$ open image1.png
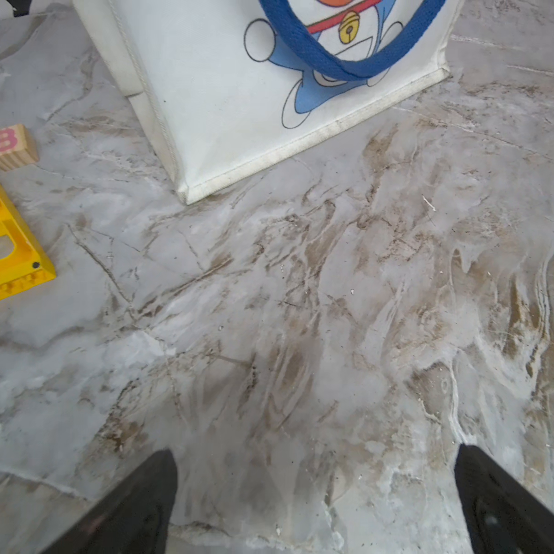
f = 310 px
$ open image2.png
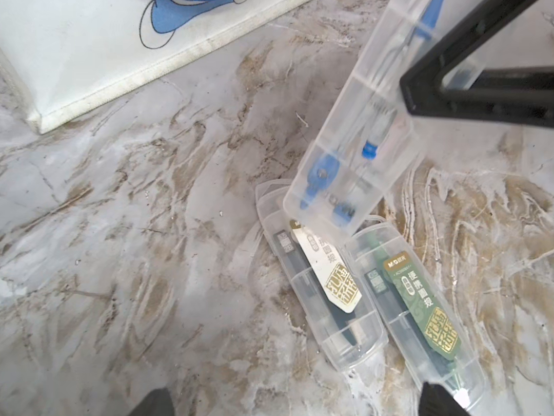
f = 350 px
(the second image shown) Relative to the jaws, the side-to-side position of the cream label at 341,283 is 0.03 metres to the right.
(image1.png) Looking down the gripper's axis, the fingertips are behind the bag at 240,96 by 0.20 metres.
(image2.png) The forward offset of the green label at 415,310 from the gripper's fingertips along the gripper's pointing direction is 0.12 metres.
